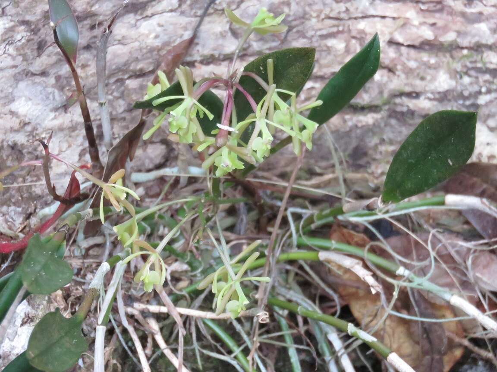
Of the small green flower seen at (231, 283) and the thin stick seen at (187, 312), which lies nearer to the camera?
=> the small green flower
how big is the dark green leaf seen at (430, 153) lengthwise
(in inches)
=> 2.3 inches
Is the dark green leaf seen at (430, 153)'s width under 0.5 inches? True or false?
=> false
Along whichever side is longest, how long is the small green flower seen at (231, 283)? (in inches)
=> 1.4 inches
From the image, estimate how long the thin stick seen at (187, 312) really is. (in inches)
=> 2.4 inches
